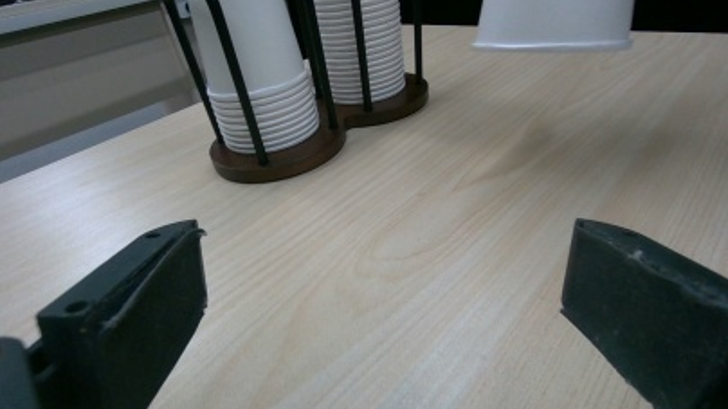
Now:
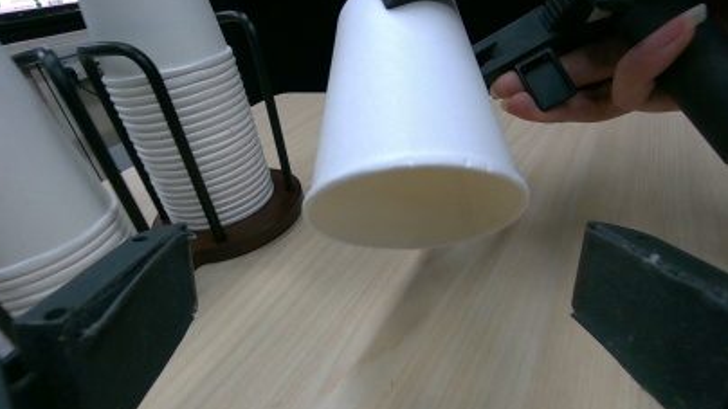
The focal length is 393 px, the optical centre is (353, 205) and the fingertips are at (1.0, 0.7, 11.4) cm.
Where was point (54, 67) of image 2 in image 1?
out of view
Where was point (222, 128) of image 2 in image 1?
[382, 22]
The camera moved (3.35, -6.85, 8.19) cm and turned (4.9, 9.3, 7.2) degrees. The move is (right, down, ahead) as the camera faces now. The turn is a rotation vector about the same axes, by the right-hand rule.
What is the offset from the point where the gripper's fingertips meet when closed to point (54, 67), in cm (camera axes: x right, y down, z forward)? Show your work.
Match in image 1: out of view, so can't triangulate
Depth by eye ≈ 15.9 cm
Right of the camera ≈ -12.2 cm
Down from the camera ≈ -5.7 cm
Offset = (right, down, depth) - fingertips = (-12.2, -5.7, 15.9) - (1.0, 0.7, 11.4) = (-13.2, -6.4, 4.5) cm
Between the fingers? no
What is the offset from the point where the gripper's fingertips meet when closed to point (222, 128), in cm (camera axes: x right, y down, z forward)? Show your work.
Match in image 1: (382, 22)
Lens distortion: small
With the camera's turn undone = (382, 22) rotated by (-4.9, -9.3, -7.2) degrees = (298, 62)
Disparity in x = 298 - 222 = 76 px
Pixels from centre = 298 - 353 = -55 px
Depth = (focal length × move right - pixels from centre × move ahead) / disparity = (393 × 3.35 - (-55) × 8.19) / 76 = (1316.55 - (-450.45)) / 76 = 1767 / 76 = 23.2 cm
Right of the camera = (x - centre x) × depth / focal length = (222 - 353) × 23.2 / 393 = -7.7 cm
Down from the camera = (y - centre y) × depth / focal length = (128 - 205) × 23.2 / 393 = -4.5 cm
Offset = (right, down, depth) - fingertips = (-7.7, -4.5, 23.2) - (1.0, 0.7, 11.4) = (-8.7, -5.2, 11.8) cm
Between the fingers? no
